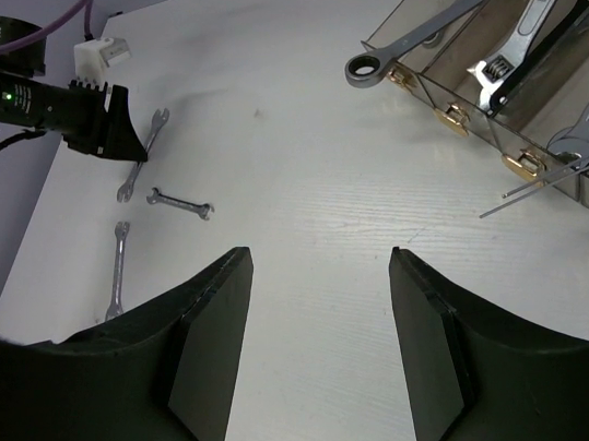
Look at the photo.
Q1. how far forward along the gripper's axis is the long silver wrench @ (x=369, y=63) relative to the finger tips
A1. 26.6 cm

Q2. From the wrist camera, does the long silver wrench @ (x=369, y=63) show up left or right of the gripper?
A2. right

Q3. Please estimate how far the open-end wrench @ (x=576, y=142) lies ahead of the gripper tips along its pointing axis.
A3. 18.2 cm

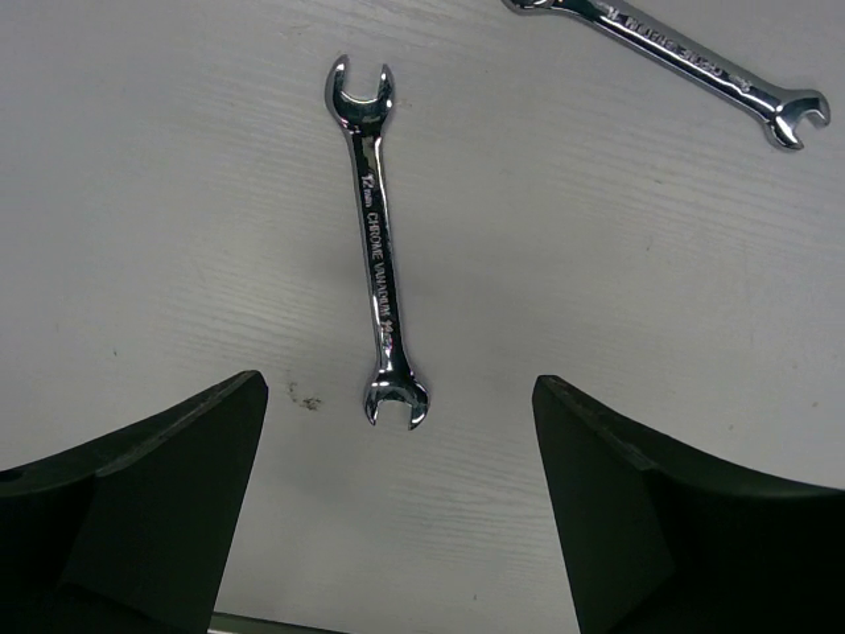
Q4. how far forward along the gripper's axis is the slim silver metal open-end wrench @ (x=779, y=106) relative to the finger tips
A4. 10.2 cm

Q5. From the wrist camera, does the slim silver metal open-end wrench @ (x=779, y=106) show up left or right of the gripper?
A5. right

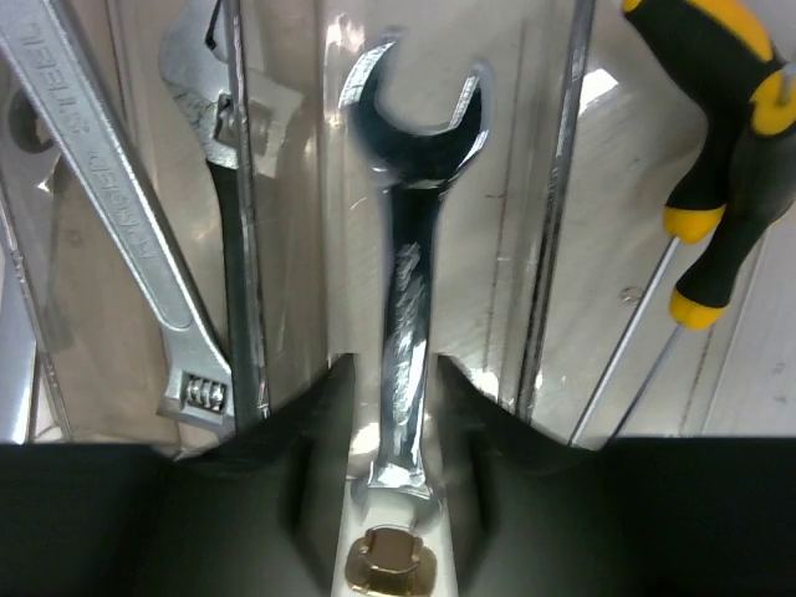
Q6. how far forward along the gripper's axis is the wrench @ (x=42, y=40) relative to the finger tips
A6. 4.9 cm

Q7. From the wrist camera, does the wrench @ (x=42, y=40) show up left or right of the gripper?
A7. left

